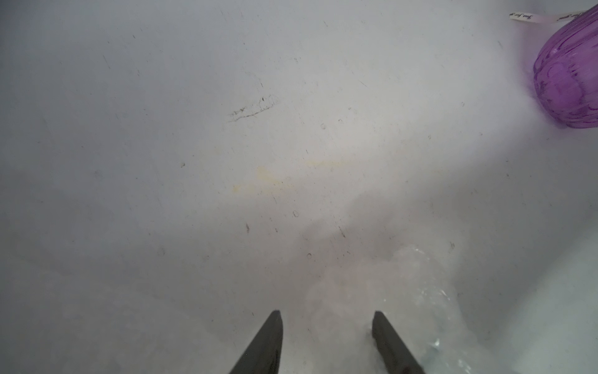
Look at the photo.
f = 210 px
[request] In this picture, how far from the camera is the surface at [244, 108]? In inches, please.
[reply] 5.6 inches
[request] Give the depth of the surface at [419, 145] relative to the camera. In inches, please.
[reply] 6.4 inches
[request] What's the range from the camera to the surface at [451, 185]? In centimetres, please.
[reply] 16.3 centimetres
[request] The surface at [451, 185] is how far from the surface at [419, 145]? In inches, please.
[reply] 1.5 inches
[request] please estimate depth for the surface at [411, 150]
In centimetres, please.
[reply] 16.1 centimetres
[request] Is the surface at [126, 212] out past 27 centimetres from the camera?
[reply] no
